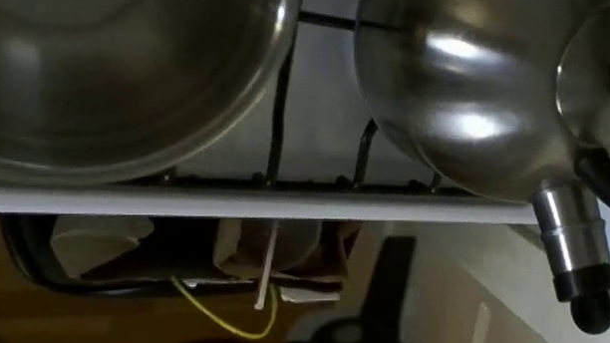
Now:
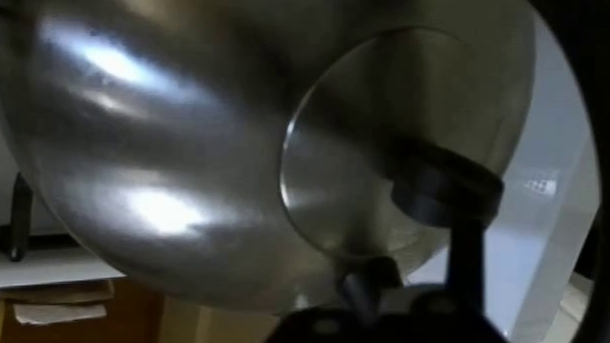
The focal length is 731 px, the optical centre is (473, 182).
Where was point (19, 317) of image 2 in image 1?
[283, 296]
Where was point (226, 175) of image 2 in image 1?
[523, 92]
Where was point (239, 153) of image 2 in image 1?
[531, 78]
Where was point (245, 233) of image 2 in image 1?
[529, 129]
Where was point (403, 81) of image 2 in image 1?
out of view
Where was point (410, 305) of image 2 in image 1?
on the gripper
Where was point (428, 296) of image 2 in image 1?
on the gripper
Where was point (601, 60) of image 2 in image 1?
out of view
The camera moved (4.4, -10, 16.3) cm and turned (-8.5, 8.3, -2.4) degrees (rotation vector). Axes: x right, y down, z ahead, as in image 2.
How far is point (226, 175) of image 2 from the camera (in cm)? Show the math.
In image 1: (523, 92)
Lens distortion: small
Corrected for the turn = (523, 92) rotated by (8.5, -8.3, 2.4) degrees = (423, -21)
Shift in x = 423 - 226 = 197 px
Pixels from centre = 423 - 473 = -50 px
Depth = (focal length * move right - pixels from centre * move ahead) / shift = (731 * 4.4 - (-50) * 16.3) / 197 = (3216.4 - (-815)) / 197 = 4031.4 / 197 = 20.5 cm
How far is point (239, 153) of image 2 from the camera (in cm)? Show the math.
In image 1: (531, 78)
Lens distortion: small
Corrected for the turn = (531, 78) rotated by (8.5, -8.3, 2.4) degrees = (432, -35)
Shift in x = 432 - 239 = 193 px
Pixels from centre = 432 - 473 = -41 px
Depth = (focal length * move right - pixels from centre * move ahead) / shift = (731 * 4.4 - (-41) * 16.3) / 193 = (3216.4 - (-668.3)) / 193 = 3884.7 / 193 = 20.1 cm
